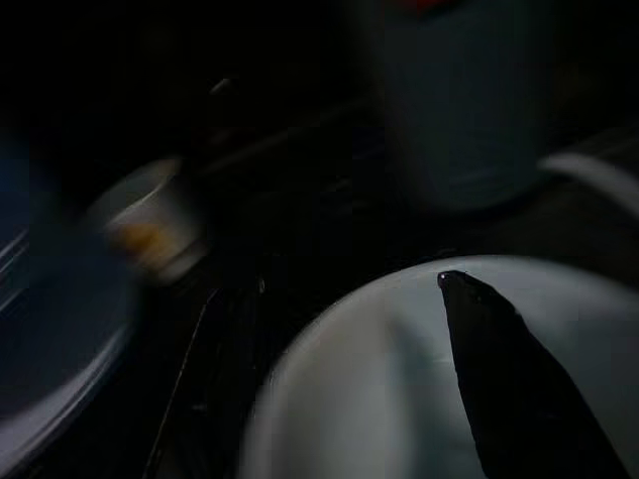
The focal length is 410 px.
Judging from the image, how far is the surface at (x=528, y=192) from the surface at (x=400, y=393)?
182 millimetres
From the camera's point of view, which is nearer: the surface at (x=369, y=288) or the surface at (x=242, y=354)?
the surface at (x=242, y=354)
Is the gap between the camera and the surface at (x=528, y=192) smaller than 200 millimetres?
no
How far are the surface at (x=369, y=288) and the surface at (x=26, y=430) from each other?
275 millimetres
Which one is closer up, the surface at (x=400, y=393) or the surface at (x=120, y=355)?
the surface at (x=400, y=393)
